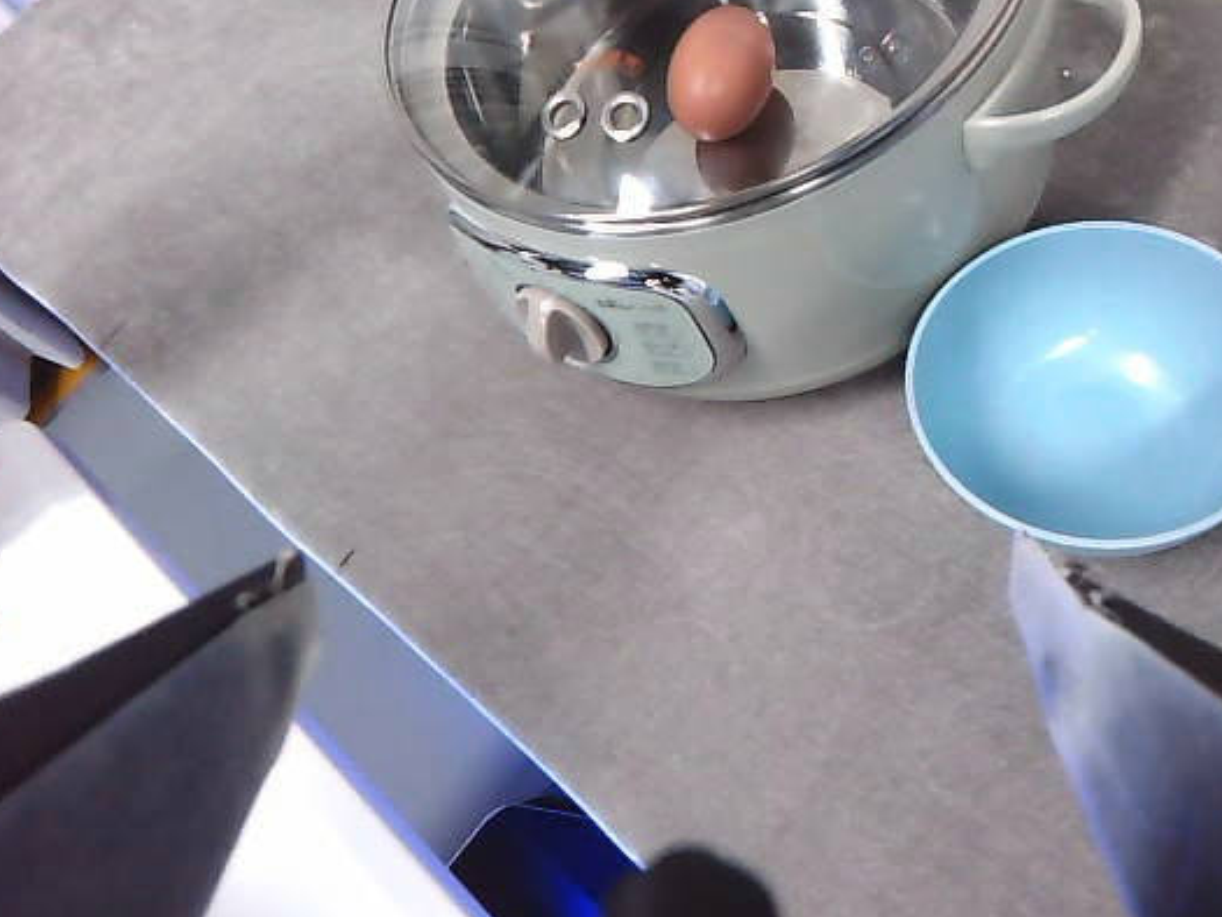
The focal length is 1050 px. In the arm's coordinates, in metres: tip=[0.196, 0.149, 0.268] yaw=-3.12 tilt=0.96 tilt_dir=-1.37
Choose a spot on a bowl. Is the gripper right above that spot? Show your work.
Bowl: pixel (1106, 387)
Going straight down, the gripper lands at: (858, 868)
Gap right in the image ≈ 0.105 m
Gap up in the image ≈ 0.154 m
Image right, in the arm's axes = (cos(yaw), sin(yaw)) = (cos(-3.12), sin(-3.12)) = (-1.000, -0.022)
Image up, in the arm's axes = (-sin(yaw), cos(yaw)) = (0.022, -1.000)
Move = gap right × image right + gap up × image up = 0.105 × (-1.000, -0.022) + 0.154 × (0.022, -1.000) = (-0.102, -0.156) m
Goal = tip + move = (0.196, 0.149) + (-0.102, -0.156) = (0.094, -0.007) m
Distance to move = √((-0.102)² + (-0.156)²) = 0.186 m
Lined up (within 0.02 m)? 0.186 ≥ 0.02, so no
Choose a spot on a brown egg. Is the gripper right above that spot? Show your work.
Brown egg: pixel (718, 84)
Going straight down, the gripper lands at: (858, 868)
Gap right in the image ≈ -0.022 m
Gap up in the image ≈ 0.271 m
Image right, in the arm's axes = (cos(yaw), sin(yaw)) = (cos(-3.12), sin(-3.12)) = (-1.000, -0.022)
Image up, in the arm's axes = (-sin(yaw), cos(yaw)) = (0.022, -1.000)
Move = gap right × image right + gap up × image up = -0.022 × (-1.000, -0.022) + 0.271 × (0.022, -1.000) = (0.028, -0.271) m
Goal = tip + move = (0.196, 0.149) + (0.028, -0.271) = (0.224, -0.122) m
Distance to move = √(0.028² + (-0.271)²) = 0.272 m
Lined up (within 0.02 m)? 0.272 ≥ 0.02, so no
